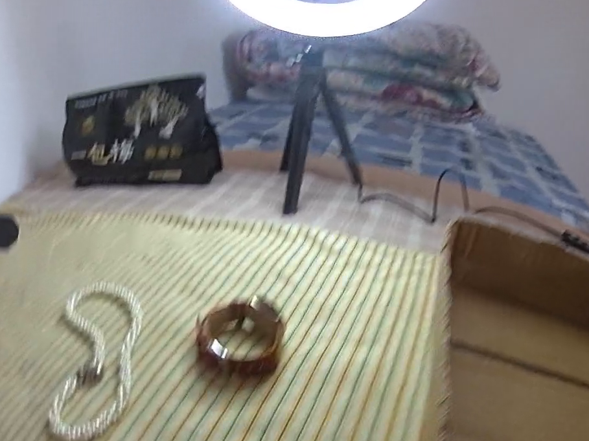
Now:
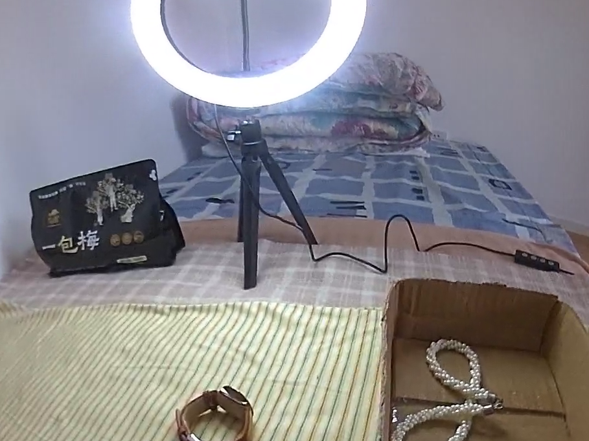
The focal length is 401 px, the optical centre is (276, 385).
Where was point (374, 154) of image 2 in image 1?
[424, 122]
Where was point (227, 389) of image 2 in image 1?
[258, 303]
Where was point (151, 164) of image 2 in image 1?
[199, 81]
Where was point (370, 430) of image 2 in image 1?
[414, 368]
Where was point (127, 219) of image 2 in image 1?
[166, 134]
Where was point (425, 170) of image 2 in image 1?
[474, 145]
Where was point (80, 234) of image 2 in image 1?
[114, 142]
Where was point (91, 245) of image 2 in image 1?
[124, 157]
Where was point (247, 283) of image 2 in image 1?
[287, 209]
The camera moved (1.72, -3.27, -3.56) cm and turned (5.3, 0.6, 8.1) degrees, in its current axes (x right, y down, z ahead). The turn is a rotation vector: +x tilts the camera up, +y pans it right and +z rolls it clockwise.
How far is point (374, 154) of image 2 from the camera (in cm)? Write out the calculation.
Same point in image 1: (424, 122)
Lens distortion: too large to triangulate
Depth by eye ≈ 99.4 cm
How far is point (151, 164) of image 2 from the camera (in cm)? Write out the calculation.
Same point in image 1: (199, 81)
Lens distortion: too large to triangulate
Depth by eye ≈ 44.7 cm
